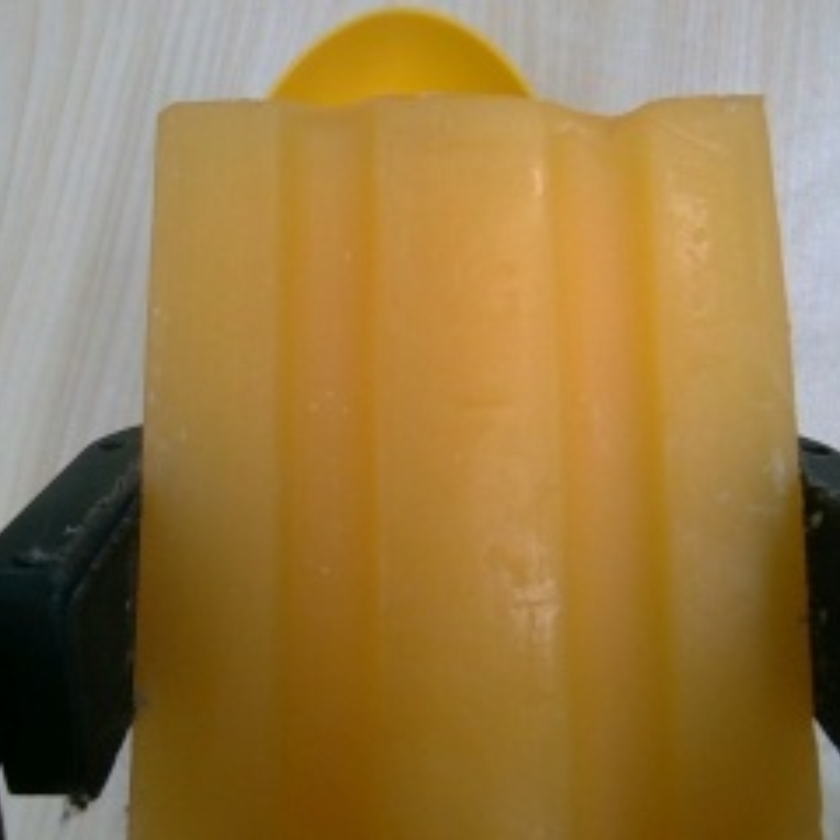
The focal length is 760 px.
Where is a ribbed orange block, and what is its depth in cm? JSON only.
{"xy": [467, 488], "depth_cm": 7.3}
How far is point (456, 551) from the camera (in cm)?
7.3
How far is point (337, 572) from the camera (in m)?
0.075
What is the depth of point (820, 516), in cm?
7.7
